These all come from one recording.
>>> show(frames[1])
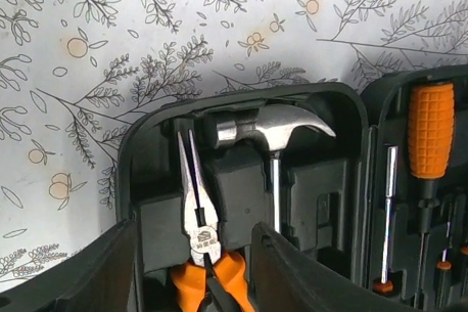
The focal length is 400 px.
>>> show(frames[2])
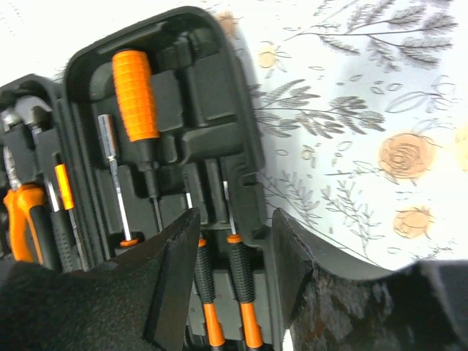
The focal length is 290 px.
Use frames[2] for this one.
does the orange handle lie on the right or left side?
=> left
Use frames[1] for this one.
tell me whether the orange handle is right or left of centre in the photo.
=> right
